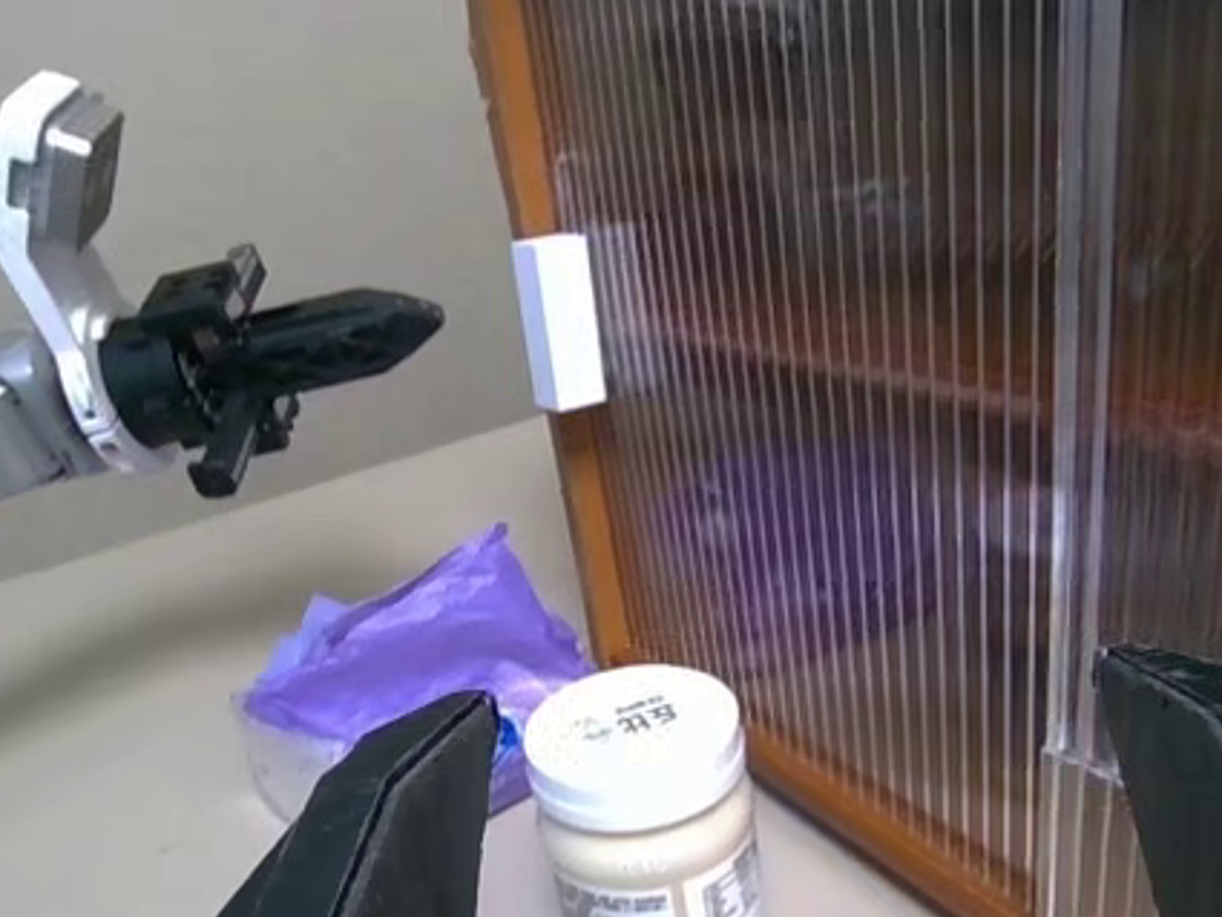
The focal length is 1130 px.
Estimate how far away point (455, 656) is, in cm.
38.4
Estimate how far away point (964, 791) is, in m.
0.295
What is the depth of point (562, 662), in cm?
41.4
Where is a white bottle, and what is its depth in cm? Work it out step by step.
Pixel: (634, 754)
Edge pixels: (555, 877), (754, 844)
Size in pixels = √((754 − 555)² + (877 − 844)²) = 202 px
Physical size ≈ 4.8 cm
Depth = focal length × physical size / size in pixels = 1130 × 4.8 / 202 = 26.9 cm
